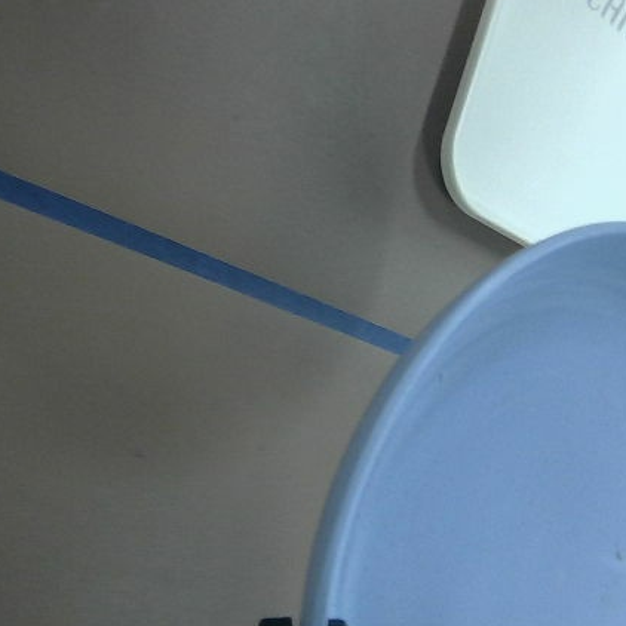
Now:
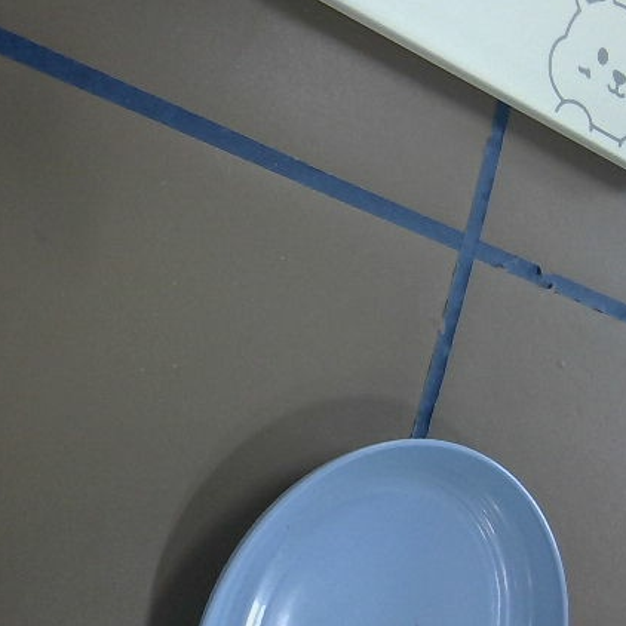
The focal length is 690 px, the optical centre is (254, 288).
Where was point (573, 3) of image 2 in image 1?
out of view
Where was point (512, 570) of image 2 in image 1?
out of view
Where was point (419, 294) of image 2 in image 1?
hidden
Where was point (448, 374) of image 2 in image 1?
hidden
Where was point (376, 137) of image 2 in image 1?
hidden
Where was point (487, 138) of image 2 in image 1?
hidden
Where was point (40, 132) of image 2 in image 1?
[257, 359]
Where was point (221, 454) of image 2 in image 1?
hidden
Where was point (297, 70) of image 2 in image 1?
[452, 279]
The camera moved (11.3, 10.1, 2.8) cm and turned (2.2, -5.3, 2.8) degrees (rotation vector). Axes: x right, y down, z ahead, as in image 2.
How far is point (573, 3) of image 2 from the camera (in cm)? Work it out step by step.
Same point in image 1: out of view, so can't triangulate
Estimated depth ≈ 37.2 cm
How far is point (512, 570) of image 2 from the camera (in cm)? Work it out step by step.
Same point in image 1: out of view, so can't triangulate
Estimated depth ≈ 35.3 cm
